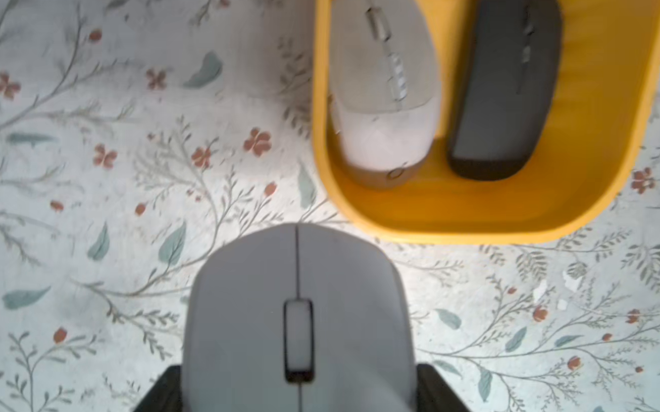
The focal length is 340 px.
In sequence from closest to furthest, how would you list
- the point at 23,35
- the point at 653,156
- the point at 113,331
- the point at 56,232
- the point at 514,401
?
the point at 23,35 → the point at 56,232 → the point at 113,331 → the point at 653,156 → the point at 514,401

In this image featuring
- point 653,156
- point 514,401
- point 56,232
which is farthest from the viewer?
point 514,401

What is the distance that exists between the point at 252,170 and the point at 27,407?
22.2cm

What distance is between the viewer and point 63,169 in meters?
0.189

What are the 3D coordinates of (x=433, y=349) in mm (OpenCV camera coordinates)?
(76, 100, 269)

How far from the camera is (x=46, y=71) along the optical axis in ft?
0.573

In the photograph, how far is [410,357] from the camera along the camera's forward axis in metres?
0.081

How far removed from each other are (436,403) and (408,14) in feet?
0.562

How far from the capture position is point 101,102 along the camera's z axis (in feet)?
0.605

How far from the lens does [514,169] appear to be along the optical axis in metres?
0.226

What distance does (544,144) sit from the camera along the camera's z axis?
222 mm

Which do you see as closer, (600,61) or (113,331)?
(600,61)

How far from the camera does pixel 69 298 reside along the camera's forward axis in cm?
20.8

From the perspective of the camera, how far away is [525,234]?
0.591 feet

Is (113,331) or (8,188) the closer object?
(8,188)

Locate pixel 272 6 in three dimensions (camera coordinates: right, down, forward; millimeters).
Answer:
(-34, -109, 191)

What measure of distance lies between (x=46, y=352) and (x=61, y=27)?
0.641 ft

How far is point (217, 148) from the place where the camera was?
0.204 meters

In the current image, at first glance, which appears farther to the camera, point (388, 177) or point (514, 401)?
point (514, 401)

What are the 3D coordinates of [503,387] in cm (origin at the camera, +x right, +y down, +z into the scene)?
(13.5, 13.4, 29.1)

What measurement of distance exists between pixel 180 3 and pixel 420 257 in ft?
0.706

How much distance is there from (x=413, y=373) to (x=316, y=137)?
0.318ft

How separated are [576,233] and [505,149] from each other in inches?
3.95
